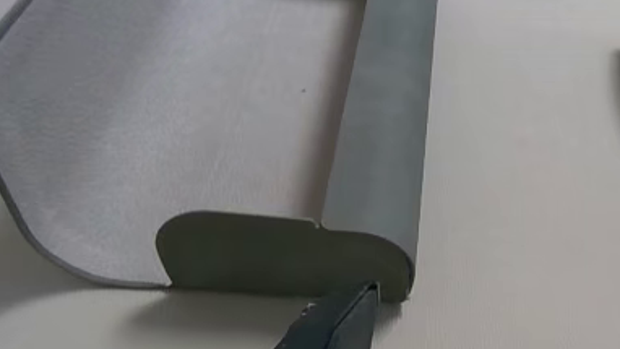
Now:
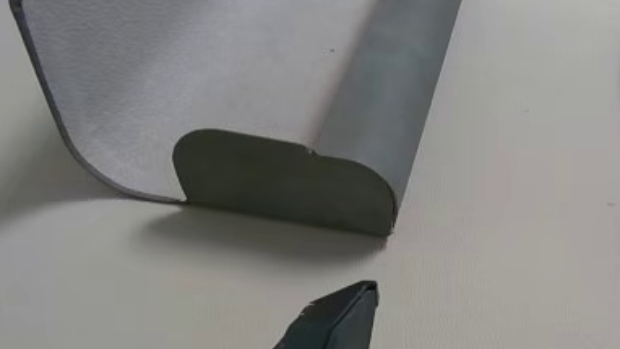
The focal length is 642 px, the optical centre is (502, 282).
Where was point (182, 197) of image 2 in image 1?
[167, 281]
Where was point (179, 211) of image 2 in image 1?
[165, 298]
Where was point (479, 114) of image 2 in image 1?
[471, 150]
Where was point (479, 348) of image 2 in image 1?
out of view
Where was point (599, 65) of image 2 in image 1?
[584, 84]
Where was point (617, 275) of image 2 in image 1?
out of view
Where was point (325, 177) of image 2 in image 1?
[334, 252]
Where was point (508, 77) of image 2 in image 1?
[494, 105]
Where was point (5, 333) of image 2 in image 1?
out of view
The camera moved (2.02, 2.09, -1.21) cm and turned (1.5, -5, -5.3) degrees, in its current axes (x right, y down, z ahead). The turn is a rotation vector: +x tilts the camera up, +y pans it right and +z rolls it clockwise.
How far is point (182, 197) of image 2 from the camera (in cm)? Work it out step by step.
In image 1: (167, 281)
Lens distortion: small
Without the rotation = (167, 281) rotated by (-1.5, 5, 5.3) degrees = (236, 270)
Disparity in y = 270 − 197 = 73 px
Pixels from centre = 270 − 282 = -12 px
Depth = (focal length × move down − pixels from centre × move ahead) / disparity = (642 × 2.09 − (-12) × (-1.21)) / 73 = (1341.78 − 14.52) / 73 = 1327.26 / 73 = 18.2 cm
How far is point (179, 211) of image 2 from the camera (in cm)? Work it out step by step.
In image 1: (165, 298)
Lens distortion: small
Without the rotation = (165, 298) rotated by (-1.5, 5, 5.3) degrees = (233, 286)
Disparity in y = 286 − 211 = 75 px
Pixels from centre = 286 − 282 = 4 px
Depth = (focal length × move down − pixels from centre × move ahead) / disparity = (642 × 2.09 − 4 × (-1.21)) / 75 = (1341.78 − (-4.84)) / 75 = 1346.62 / 75 = 18.0 cm
